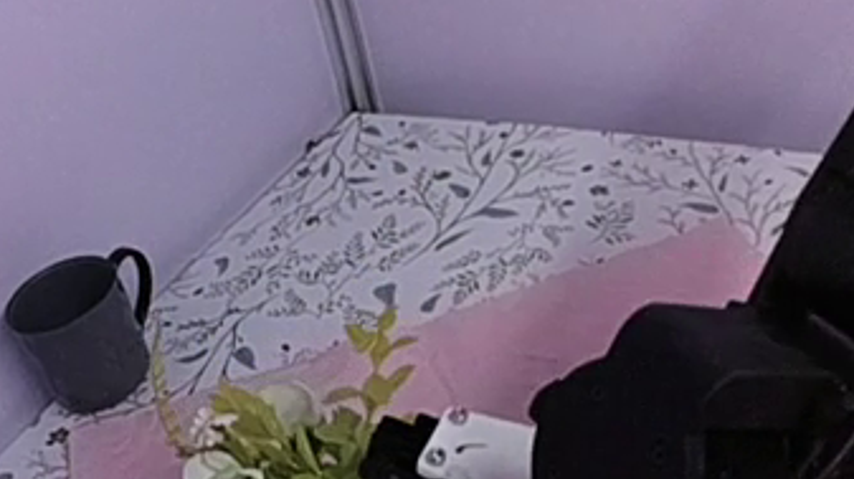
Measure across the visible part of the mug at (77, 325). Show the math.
Real size: about 11.8 cm
Edges: (77, 257), (77, 411)
Size in pixels = 411 - 257 = 154 px
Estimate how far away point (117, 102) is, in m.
0.691
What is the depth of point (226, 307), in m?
0.699
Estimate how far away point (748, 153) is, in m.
0.721
